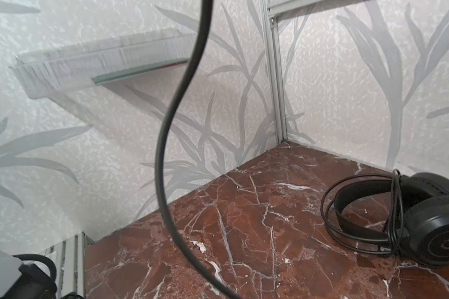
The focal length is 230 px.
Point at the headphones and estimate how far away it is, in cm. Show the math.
Pixel: (435, 226)
Endpoints: (425, 265), (443, 177)
Span in the image = √((443 − 425)² + (265 − 177)²) = 90 px
True span ≈ 13.5 cm
Depth = focal length × true span ÷ span in the image = 230 × 13.5 ÷ 90 = 34.5 cm
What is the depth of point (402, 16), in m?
0.46
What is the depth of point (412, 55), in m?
0.48
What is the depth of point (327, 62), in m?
0.64
